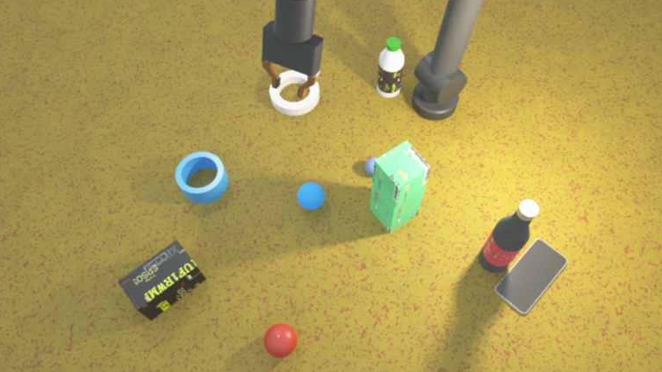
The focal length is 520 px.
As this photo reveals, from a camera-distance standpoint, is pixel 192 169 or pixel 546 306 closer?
pixel 546 306

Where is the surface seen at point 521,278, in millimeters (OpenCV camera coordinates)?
(370, 180, 1010)

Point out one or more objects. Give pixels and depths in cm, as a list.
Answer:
- bottle [390,69]: 115.1 cm
- ball [310,196]: 105.7 cm
- box [162,280]: 95.6 cm

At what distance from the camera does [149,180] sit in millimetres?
1146

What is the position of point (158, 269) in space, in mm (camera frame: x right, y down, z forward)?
(-319, 154, 967)

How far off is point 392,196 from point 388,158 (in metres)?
0.071

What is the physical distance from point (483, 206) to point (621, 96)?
45.7 cm

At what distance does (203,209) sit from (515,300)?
0.654 metres

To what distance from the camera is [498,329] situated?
972 millimetres

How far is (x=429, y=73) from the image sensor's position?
1.115m

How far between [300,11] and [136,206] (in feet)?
1.950

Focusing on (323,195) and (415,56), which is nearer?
(323,195)

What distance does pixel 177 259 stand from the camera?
97.6cm

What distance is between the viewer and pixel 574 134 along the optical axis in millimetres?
1174

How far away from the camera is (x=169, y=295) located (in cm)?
97.6

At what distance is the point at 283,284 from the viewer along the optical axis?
1.026 metres

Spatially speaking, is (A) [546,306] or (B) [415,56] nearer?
(A) [546,306]

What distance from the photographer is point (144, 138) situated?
3.933ft
